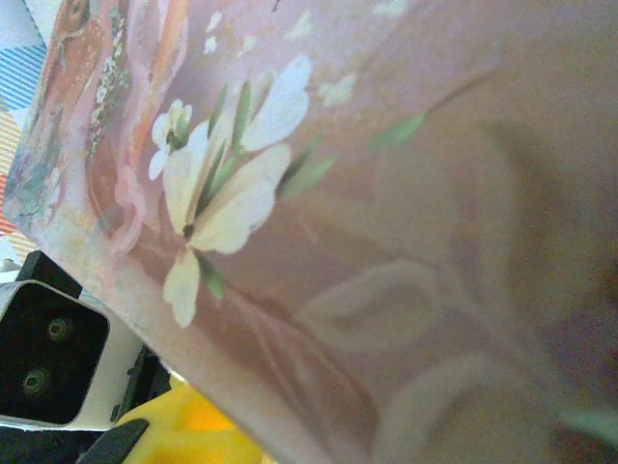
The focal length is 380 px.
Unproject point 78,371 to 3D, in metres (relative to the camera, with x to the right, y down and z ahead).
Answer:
(-0.083, 0.051, 0.137)

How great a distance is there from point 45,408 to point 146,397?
3.7 centimetres

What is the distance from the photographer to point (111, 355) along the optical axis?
0.158 m

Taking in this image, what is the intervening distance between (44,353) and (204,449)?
10.4 centimetres

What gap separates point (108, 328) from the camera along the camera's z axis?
0.151 metres

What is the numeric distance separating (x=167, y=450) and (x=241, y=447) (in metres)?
0.011

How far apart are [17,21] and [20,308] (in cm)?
68.6

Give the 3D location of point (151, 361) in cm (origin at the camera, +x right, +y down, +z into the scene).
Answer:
(-6.5, 5.4, 16.0)

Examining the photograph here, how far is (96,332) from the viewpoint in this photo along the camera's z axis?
14.6 centimetres

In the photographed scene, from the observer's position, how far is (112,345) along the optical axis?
15.8 centimetres

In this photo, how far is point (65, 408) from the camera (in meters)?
0.131

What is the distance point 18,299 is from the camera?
0.123m

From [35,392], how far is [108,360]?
0.111 ft

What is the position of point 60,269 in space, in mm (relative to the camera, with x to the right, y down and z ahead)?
(-91, 13, 141)

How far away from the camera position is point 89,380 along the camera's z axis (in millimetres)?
140

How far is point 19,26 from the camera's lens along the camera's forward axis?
0.592 meters

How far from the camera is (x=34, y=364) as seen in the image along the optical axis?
12.5 cm
